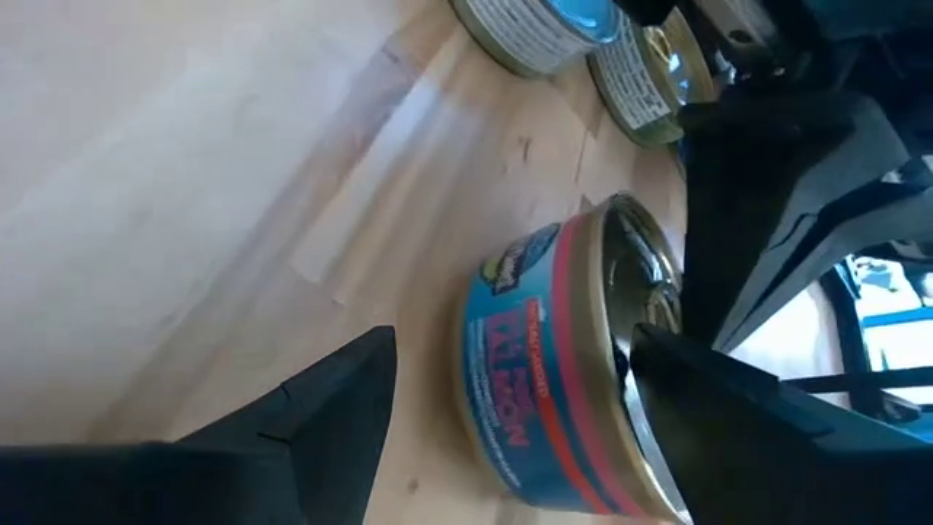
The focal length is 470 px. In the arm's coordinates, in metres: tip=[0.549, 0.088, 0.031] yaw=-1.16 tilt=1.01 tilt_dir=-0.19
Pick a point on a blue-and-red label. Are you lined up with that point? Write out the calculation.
Blue-and-red label: pixel (532, 385)
Spot straight below the gripper: (494, 350)
Gap right in the picture: about 0.006 m
Gap up in the picture: about -0.008 m
Picture right, in the arm's axes = (cos(yaw), sin(yaw)) = (cos(-1.16), sin(-1.16)) = (0.399, -0.917)
Picture up, in the arm's axes = (-sin(yaw), cos(yaw)) = (0.917, 0.399)
Move = gap right * picture right + gap up * picture up = 0.006 * (0.399, -0.917) + (-0.008) * (0.917, 0.399) = (-0.005, -0.009) m
Goal = tip + move = (0.549, 0.088) + (-0.005, -0.009) = (0.544, 0.079) m
Length of the move = sqrt((-0.005)^2 + (-0.009)^2) = 0.010 m
Lined up (within 0.02 m)? 0.010 < 0.02, so yes
